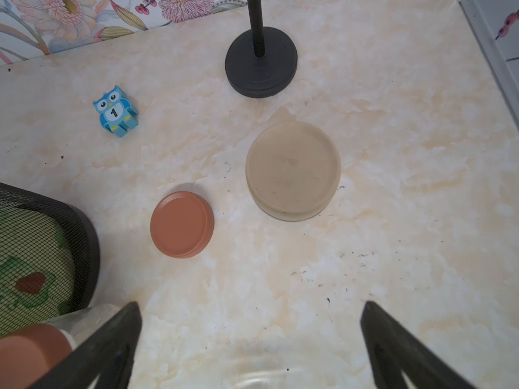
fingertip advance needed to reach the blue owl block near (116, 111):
297 mm
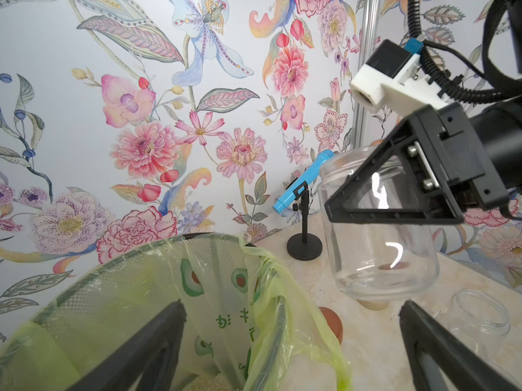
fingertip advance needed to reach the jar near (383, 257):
52 mm
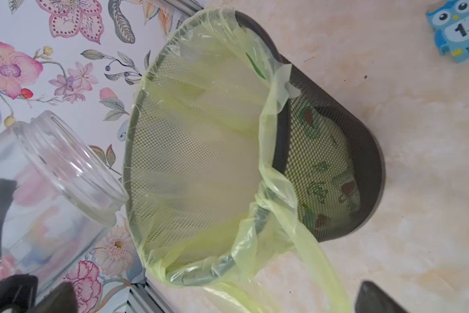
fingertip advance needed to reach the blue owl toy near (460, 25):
287 mm
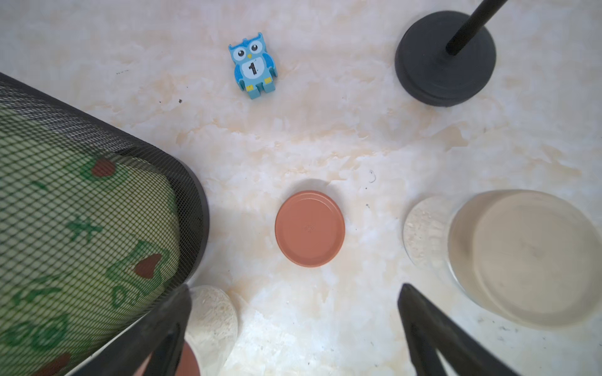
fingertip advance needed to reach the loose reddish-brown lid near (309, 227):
129 mm
